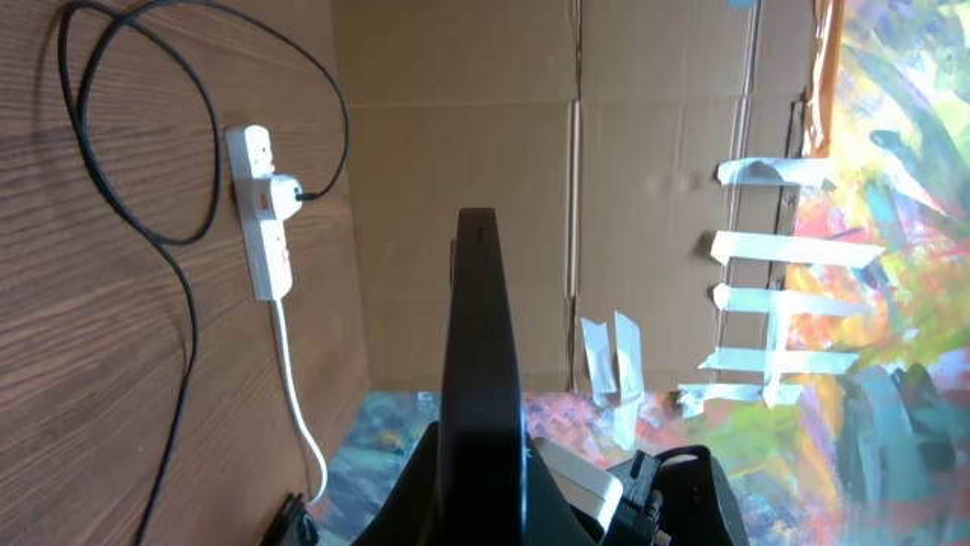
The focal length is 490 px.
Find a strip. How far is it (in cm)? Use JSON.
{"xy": [766, 247], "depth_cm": 97.2}
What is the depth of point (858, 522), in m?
1.147
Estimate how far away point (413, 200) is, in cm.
97.8
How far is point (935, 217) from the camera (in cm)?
94.7
